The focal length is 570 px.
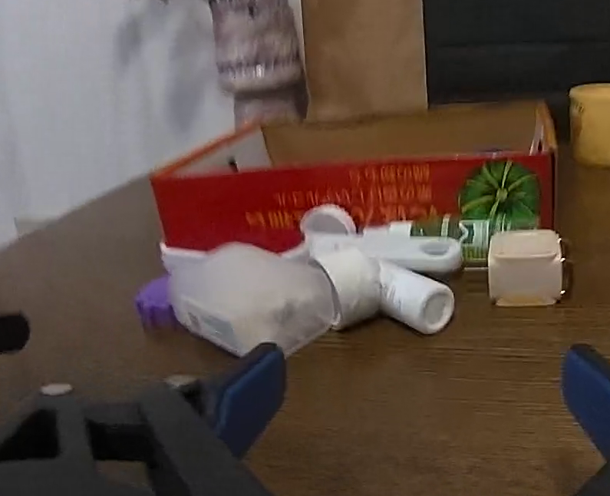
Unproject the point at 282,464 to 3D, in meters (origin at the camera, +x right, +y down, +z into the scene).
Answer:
(-0.013, 0.094, 0.239)

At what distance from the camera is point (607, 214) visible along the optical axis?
1.379 feet

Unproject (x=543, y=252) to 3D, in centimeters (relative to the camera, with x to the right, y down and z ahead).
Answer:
(13.5, 0.4, 30.5)

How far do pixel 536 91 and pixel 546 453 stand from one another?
1.873 feet

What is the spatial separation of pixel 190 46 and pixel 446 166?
76.3 centimetres

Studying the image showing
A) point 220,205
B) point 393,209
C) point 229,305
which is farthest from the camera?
point 220,205

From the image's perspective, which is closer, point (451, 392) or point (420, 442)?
point (420, 442)

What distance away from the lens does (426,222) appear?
40.1 centimetres

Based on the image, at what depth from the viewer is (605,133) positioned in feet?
1.725

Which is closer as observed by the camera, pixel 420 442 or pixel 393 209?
pixel 420 442

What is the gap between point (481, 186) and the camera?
1.272ft

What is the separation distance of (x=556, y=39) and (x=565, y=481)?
597 mm

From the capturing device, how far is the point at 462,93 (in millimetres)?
712

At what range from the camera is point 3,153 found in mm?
1402

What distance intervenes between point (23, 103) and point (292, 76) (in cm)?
83.3

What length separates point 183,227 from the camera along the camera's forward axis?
49.7 cm

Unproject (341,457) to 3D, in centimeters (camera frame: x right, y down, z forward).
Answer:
(1.3, 9.0, 23.6)

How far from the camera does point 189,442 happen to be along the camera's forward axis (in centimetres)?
7.9

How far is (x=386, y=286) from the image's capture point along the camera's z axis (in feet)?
1.058

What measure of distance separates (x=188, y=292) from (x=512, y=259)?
19.1 cm

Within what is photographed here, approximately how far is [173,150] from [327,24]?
44.0 cm

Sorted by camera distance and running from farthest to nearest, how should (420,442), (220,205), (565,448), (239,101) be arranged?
(239,101), (220,205), (420,442), (565,448)
